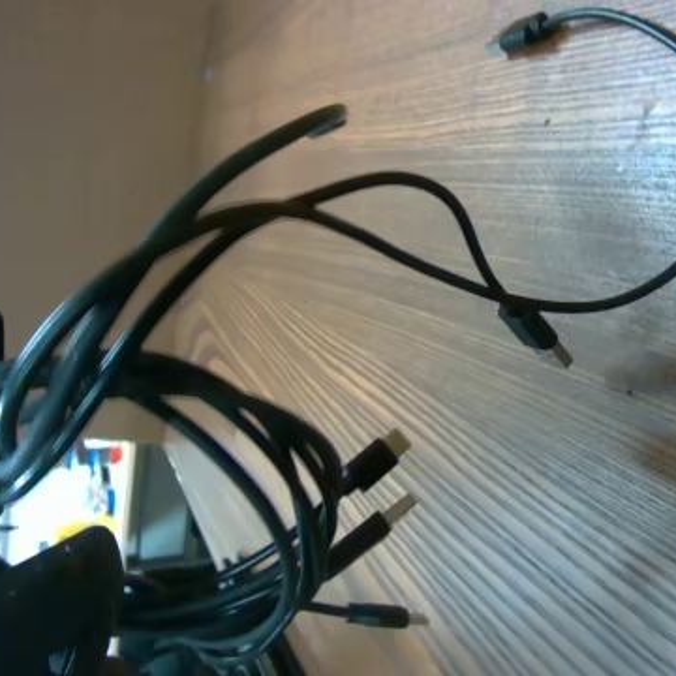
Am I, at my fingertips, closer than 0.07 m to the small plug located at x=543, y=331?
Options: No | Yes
No
